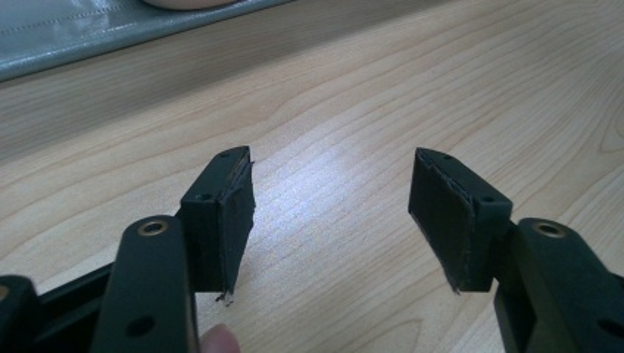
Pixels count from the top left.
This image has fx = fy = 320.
Q: When you look at this picture and think about how far things are from the camera, which would you say is nearer, the surface at (125, 290) or the surface at (464, 306)? Reply in plain English.
A: The surface at (125, 290) is closer to the camera.
Q: Estimate the extra distance from the camera to the surface at (554, 115) compared with the surface at (361, 258). (Unit: mm) Reply in plain English.
A: Approximately 73 millimetres.
Q: From this vantage point, how far off is the surface at (46, 261)? (Unit: mm) Reply in plain English.
A: It's roughly 122 millimetres from the lens.
Q: Looking at this photo, what's the depth of the surface at (527, 116)? (Unit: mm) Reply in plain English.
A: That's 213 millimetres.
Q: What's the distance between the surface at (361, 258) and the surface at (464, 306)? (Unit: mm) Reply in plain English.
A: I get 52 millimetres.
Q: What distance separates the surface at (69, 66) from the camera? (Unit: mm) Reply in plain English.
A: It's 162 millimetres away.
